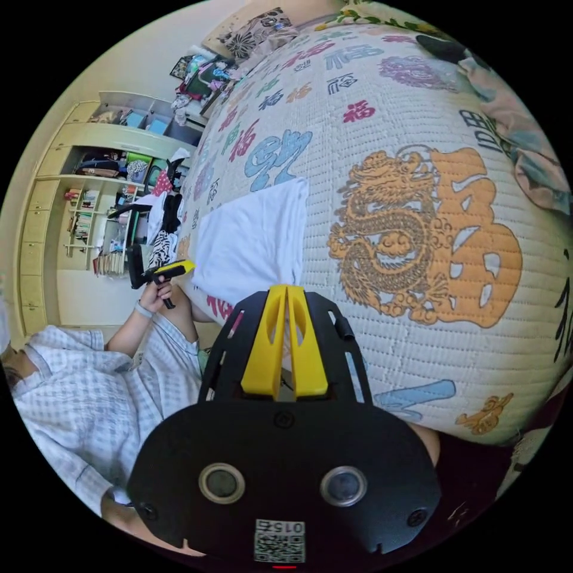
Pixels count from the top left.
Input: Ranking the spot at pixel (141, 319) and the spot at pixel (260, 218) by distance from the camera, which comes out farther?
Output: the spot at pixel (141, 319)
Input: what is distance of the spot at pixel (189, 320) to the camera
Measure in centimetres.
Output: ~54.5 cm
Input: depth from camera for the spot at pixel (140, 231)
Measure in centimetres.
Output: ~177.7 cm
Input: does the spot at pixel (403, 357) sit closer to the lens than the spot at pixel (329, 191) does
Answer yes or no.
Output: yes
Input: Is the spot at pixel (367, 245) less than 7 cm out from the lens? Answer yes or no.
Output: no
